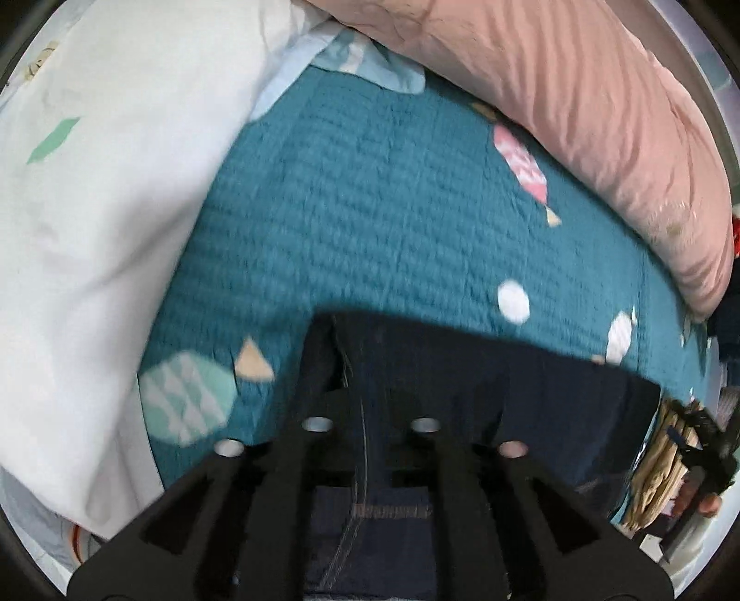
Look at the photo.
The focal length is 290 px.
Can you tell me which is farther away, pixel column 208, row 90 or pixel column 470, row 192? Pixel column 470, row 192, I'd say.
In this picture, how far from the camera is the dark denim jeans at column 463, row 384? I'd estimate 0.211 metres.
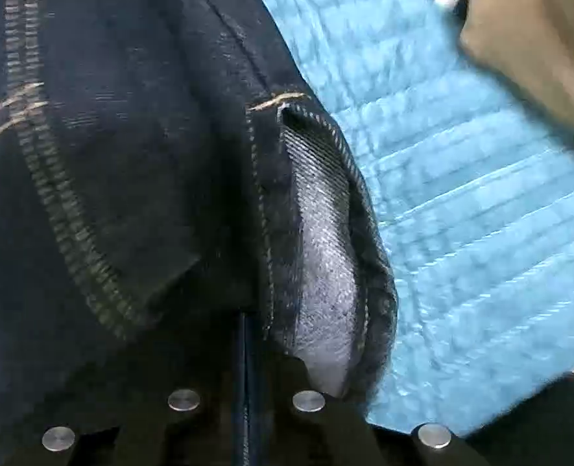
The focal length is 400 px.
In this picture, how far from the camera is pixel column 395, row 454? I'd estimate 0.067 metres.
